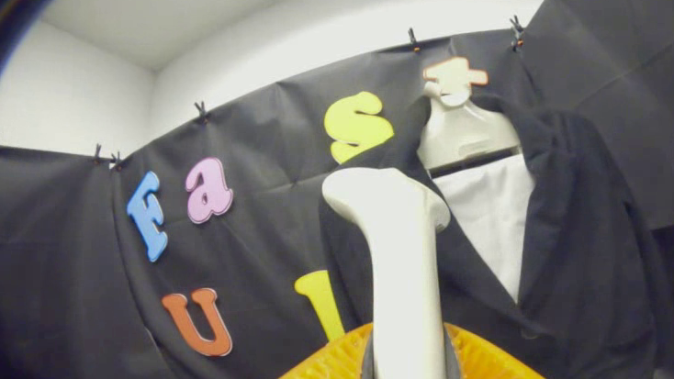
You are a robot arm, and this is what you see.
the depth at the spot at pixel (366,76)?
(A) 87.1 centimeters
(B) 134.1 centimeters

(A) 87.1 centimeters

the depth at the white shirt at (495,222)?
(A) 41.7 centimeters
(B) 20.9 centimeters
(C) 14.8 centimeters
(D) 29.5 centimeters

(D) 29.5 centimeters

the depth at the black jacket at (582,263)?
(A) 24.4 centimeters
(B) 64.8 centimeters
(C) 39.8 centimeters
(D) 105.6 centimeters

(A) 24.4 centimeters

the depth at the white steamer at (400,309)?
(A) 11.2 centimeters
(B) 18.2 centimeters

(A) 11.2 centimeters

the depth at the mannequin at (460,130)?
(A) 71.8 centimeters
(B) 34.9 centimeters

(B) 34.9 centimeters

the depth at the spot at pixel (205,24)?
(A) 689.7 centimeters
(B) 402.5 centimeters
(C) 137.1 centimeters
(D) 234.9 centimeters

(C) 137.1 centimeters

